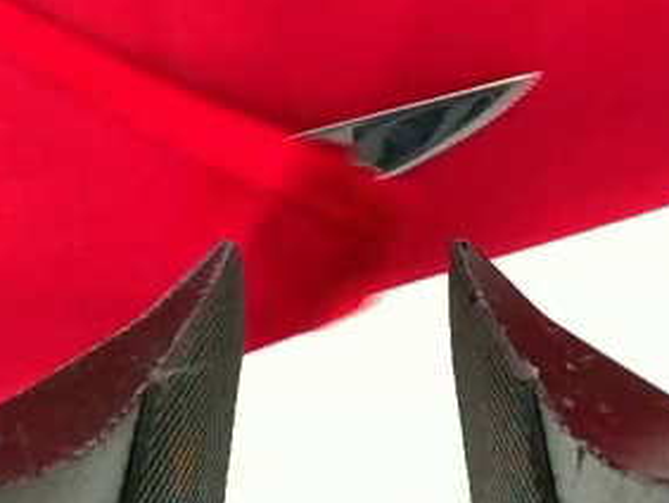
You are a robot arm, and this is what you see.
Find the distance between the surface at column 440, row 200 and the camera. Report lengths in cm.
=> About 18.9 cm.
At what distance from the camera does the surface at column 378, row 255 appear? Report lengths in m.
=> Depth: 0.190 m.
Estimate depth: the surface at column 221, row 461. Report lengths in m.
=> Depth: 0.125 m.
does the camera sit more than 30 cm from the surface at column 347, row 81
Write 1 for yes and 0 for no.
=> 0
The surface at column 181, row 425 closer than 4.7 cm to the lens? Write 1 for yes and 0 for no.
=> 0
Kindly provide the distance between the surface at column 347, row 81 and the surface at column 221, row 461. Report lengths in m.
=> Estimated: 0.085 m.
